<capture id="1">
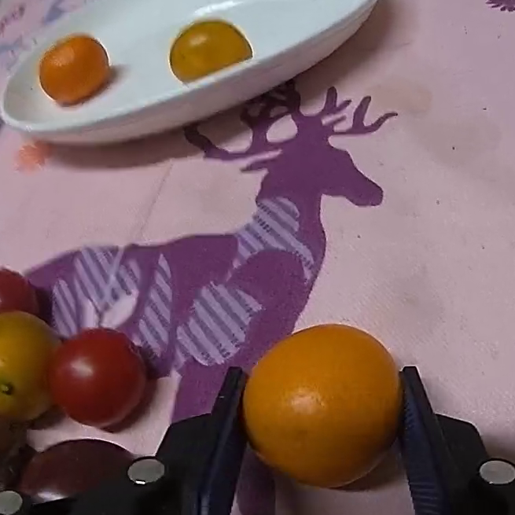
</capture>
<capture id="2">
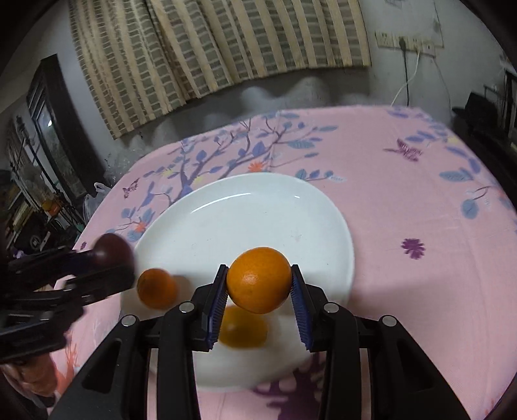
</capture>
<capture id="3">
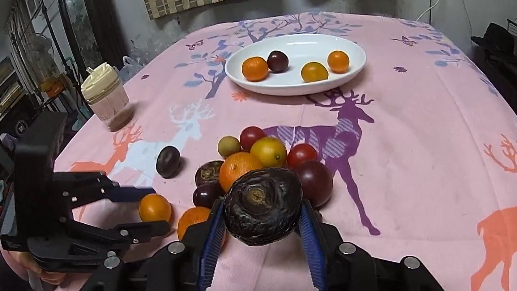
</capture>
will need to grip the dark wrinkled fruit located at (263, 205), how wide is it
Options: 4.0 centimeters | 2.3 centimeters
4.0 centimeters
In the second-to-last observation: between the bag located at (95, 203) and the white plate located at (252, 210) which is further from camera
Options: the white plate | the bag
the bag
